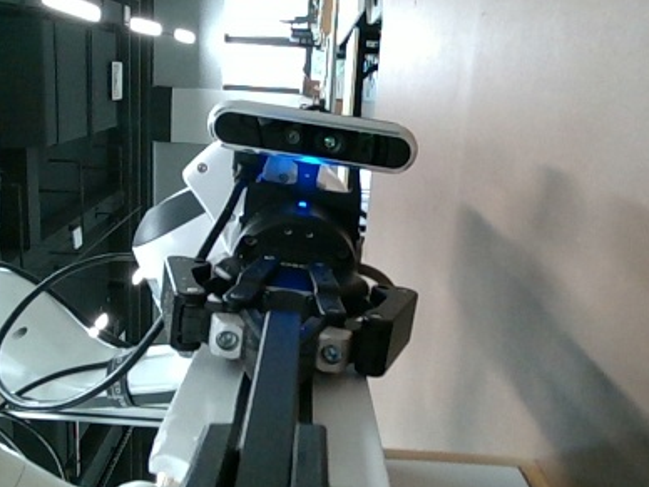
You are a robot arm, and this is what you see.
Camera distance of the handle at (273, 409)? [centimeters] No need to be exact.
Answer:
17
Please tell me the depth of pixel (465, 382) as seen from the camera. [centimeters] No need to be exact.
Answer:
56
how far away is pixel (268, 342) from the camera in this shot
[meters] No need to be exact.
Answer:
0.20
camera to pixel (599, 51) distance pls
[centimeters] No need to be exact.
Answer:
34
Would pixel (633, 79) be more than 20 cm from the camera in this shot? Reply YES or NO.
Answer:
YES
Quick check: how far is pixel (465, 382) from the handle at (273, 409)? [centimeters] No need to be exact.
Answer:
43
